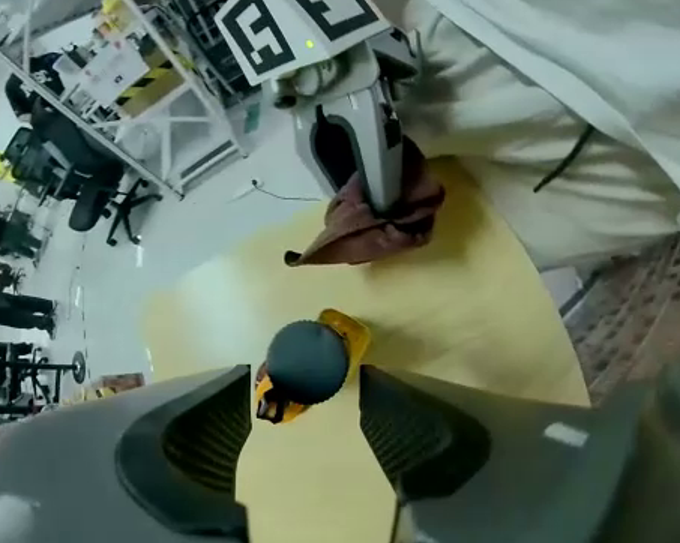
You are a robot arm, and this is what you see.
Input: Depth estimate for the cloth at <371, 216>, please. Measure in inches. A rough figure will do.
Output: 7 in or so.
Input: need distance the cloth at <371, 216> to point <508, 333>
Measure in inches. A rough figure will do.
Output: Somewhere around 9 in.
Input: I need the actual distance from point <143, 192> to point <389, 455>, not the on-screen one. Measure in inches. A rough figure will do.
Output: roughly 89 in
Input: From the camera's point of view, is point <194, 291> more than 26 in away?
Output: Nope.
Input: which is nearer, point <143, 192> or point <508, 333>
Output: Should be point <508, 333>.
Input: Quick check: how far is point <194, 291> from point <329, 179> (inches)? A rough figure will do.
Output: My estimate is 11 in.
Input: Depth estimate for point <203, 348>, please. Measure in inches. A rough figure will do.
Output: Maybe 12 in.
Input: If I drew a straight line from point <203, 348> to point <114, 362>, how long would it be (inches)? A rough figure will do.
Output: It comes to 67 in.
